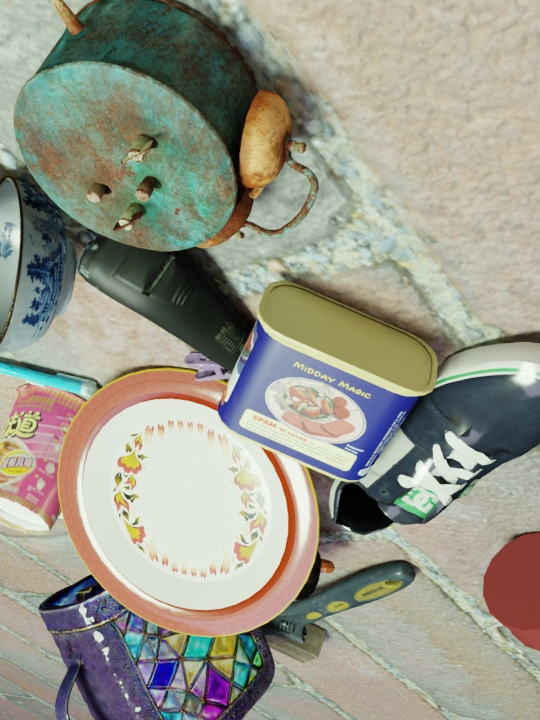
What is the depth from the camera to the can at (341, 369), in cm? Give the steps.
Opposite edges: (258, 307), (435, 385)
True size across the view ≈ 12.3 cm
Size in the image = √((435 − 258)² + (385 − 307)²) = 193 px
Focal length ≈ 920 px
Depth = focal length × true size / size in the image = 920 × 12.3 / 193 = 58.6 cm
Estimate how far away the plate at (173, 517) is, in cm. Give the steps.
Opposite edges: (190, 370), (190, 634)
True size across the view ≈ 21.5 cm
Size in the image = 634 − 370 = 264 px
Depth = focal length × true size / size in the image = 920 × 21.5 / 264 = 74.9 cm
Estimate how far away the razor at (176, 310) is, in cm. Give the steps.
Opposite edges: (89, 242), (244, 343)
True size across the view ≈ 12.2 cm
Size in the image = √((244 − 89)² + (343 − 242)²) = 185 px
Depth = focal length × true size / size in the image = 920 × 12.2 / 185 = 60.7 cm
